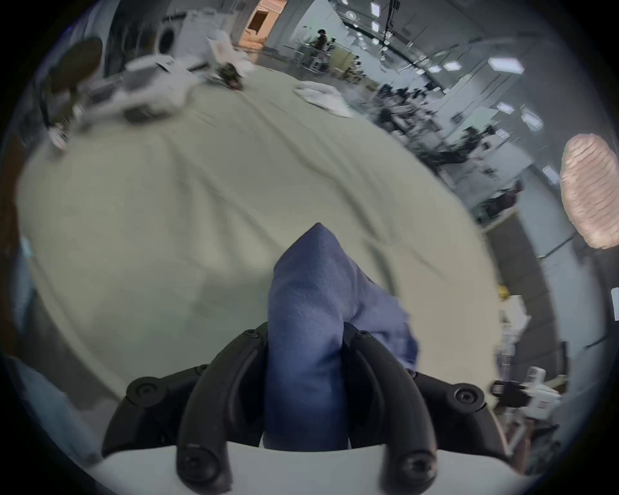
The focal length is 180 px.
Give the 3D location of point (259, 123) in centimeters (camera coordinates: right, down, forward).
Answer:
(-10.7, -26.5, 31.9)

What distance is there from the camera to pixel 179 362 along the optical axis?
11.0 centimetres

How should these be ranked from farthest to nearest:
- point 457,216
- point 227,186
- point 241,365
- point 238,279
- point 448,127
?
point 448,127, point 457,216, point 227,186, point 238,279, point 241,365

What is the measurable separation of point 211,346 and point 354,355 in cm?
12.6

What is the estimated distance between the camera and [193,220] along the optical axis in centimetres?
17.5

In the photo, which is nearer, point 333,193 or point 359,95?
point 333,193

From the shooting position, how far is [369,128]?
0.670 metres

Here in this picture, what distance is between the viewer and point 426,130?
2.911 metres

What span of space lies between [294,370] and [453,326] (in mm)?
410

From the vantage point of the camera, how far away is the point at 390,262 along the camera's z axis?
0.939 feet

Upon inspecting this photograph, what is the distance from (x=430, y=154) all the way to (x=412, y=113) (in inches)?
61.56

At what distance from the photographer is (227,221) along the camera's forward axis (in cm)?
19.4

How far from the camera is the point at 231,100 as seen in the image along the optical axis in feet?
1.086

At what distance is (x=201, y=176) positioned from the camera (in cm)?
20.4

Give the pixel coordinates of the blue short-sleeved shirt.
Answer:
(311, 301)

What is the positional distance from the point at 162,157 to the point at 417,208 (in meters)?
0.585

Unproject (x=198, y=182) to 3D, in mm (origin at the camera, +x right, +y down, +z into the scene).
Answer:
(-144, -84, 197)

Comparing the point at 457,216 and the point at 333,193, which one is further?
the point at 457,216
